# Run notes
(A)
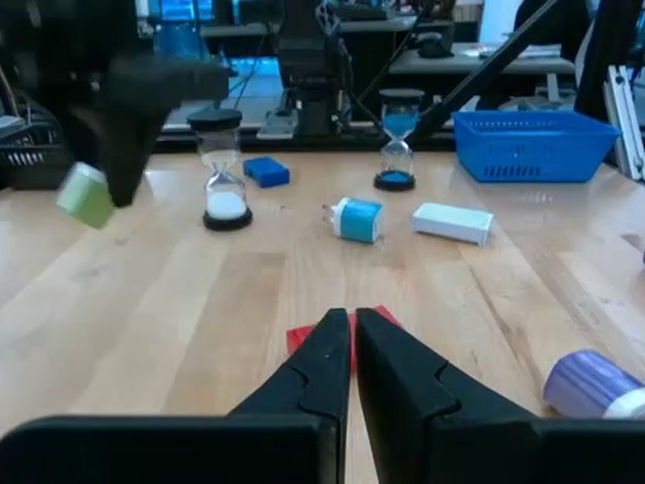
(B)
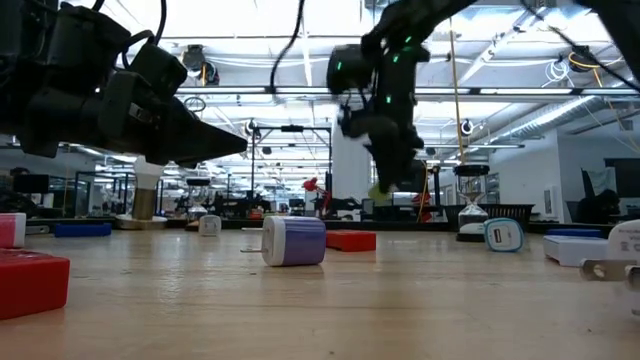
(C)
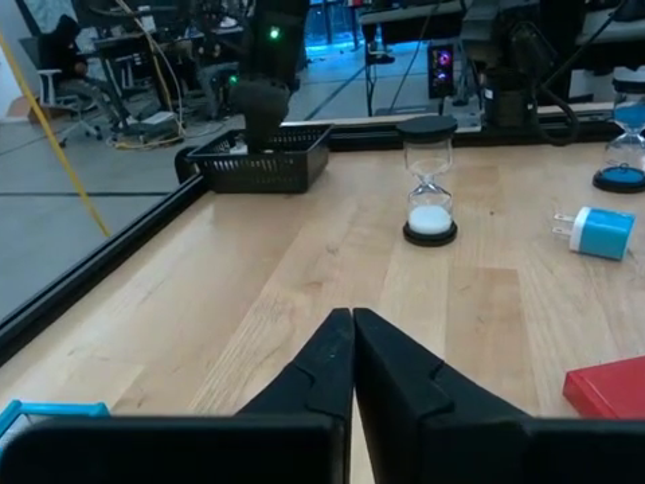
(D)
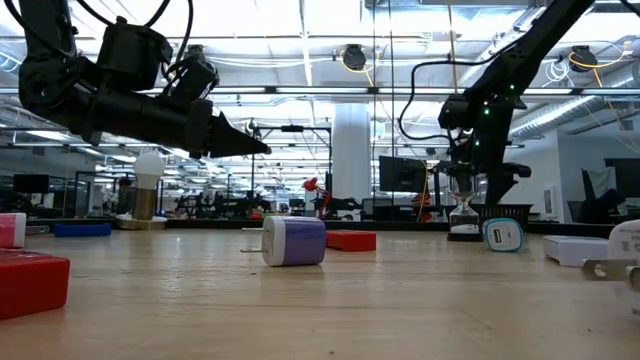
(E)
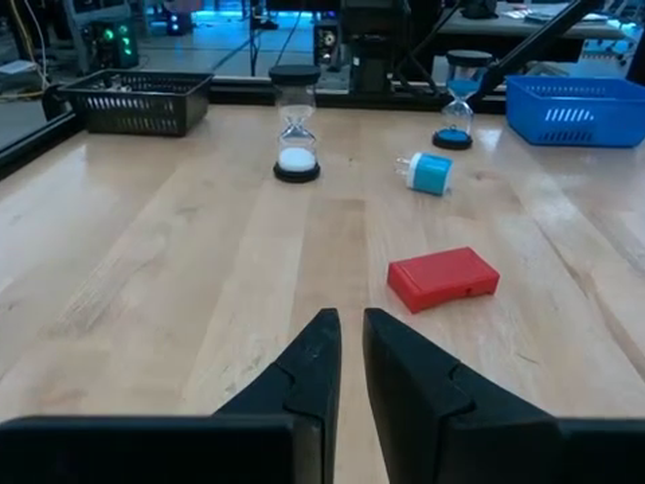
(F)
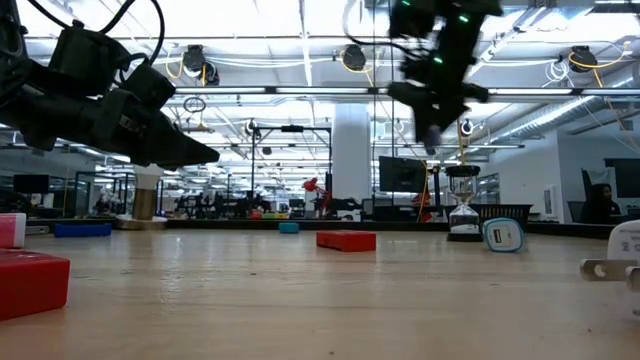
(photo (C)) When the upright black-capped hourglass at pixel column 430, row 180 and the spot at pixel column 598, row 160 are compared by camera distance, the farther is the spot at pixel column 598, row 160.
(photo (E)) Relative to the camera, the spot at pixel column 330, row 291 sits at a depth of 281 millimetres.
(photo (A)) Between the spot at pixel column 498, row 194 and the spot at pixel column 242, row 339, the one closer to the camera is the spot at pixel column 242, row 339.
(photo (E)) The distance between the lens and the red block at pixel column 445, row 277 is 271 millimetres.
